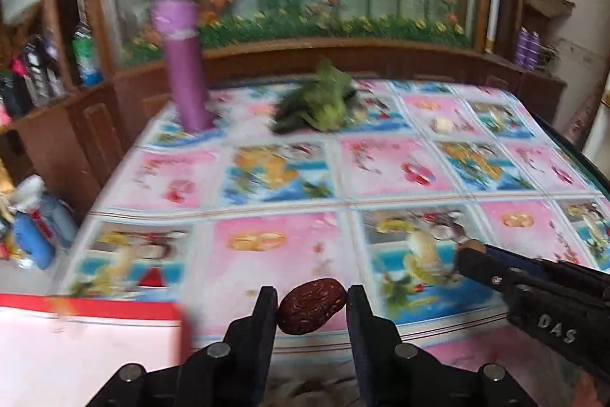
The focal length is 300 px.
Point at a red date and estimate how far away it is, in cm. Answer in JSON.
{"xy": [312, 305], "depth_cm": 11.3}
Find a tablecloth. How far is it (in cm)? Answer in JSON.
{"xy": [409, 173], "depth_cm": 34.3}
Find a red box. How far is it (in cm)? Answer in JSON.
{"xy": [72, 303], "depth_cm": 17.1}
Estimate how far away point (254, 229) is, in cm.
28.1
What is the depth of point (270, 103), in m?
0.50
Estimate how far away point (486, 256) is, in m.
0.16
